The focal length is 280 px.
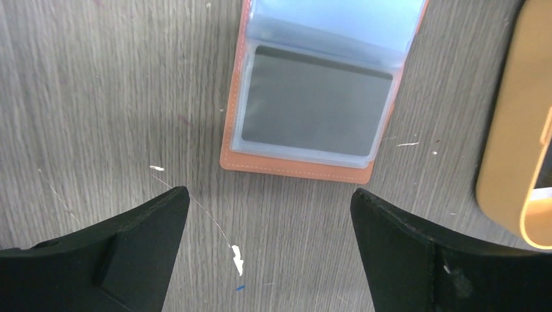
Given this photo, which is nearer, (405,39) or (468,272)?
(468,272)

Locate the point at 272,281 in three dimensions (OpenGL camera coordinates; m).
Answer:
(0.000, -0.097, -0.223)

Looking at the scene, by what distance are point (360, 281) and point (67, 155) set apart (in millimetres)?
236

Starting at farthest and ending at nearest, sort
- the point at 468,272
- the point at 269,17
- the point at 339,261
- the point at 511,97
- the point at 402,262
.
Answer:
the point at 339,261
the point at 511,97
the point at 269,17
the point at 402,262
the point at 468,272

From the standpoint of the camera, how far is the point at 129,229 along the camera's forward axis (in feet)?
0.293

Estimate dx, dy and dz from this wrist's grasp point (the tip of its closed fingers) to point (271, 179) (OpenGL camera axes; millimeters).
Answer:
(2, 4, -42)

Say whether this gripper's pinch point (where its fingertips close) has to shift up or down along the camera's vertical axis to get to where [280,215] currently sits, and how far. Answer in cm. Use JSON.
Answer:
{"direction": "down", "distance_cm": 2.2}

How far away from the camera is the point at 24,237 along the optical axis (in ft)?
0.574

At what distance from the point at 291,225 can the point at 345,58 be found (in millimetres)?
119

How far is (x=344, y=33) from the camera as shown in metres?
0.157

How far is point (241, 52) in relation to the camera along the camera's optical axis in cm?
15.2

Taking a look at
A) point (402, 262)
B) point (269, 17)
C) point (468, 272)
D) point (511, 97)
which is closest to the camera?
point (468, 272)

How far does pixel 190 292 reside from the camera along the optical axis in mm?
212

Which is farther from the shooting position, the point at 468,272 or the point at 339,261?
the point at 339,261

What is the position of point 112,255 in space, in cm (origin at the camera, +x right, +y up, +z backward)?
(-4.6, -2.8, -8.0)

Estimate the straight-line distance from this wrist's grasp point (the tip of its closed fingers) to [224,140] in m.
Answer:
0.044

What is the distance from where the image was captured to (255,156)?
17.4 cm

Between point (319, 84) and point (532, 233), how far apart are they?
0.199 meters

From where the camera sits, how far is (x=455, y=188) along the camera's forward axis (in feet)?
0.727

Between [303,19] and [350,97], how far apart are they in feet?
0.171

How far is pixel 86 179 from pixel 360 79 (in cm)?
17.6

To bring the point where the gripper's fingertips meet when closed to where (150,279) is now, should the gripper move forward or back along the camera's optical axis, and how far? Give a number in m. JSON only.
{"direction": "back", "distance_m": 0.045}

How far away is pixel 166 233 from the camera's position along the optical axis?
120 millimetres

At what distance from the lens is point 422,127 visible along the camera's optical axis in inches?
7.78

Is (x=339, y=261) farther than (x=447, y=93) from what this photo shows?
Yes

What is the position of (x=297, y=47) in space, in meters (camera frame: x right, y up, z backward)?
(0.014, 0.062, -0.155)

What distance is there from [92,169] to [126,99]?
0.049 meters
